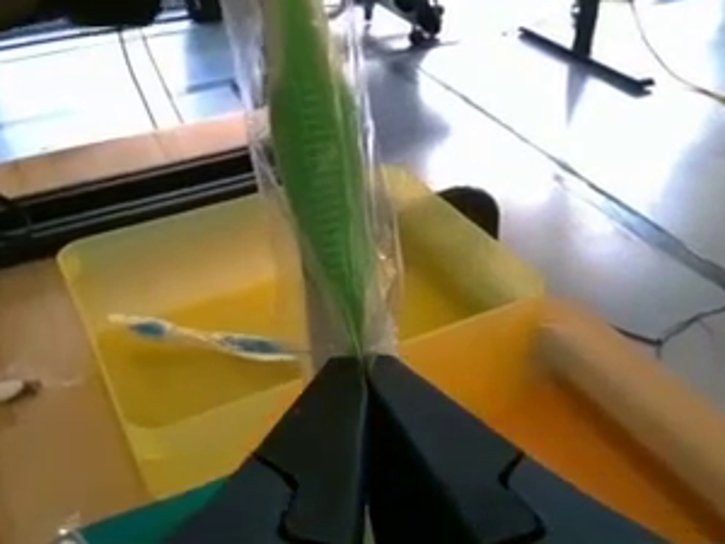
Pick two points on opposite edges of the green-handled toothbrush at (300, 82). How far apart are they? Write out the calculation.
Physical size ≈ 1.0 cm
Opposite edges: (267, 89), (343, 75)
Size in the image = √((343 - 267)² + (89 - 75)²) = 77 px
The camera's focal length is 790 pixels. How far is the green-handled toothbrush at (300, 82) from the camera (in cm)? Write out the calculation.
Depth = focal length × physical size / size in the image = 790 × 1.0 / 77 = 10.3 cm
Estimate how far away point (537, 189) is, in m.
2.374
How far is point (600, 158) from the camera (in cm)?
253.3
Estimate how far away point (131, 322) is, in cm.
51.7
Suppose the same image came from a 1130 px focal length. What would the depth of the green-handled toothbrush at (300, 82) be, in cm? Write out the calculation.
Depth = focal length × physical size / size in the image = 1130 × 1.0 / 77 = 14.7 cm
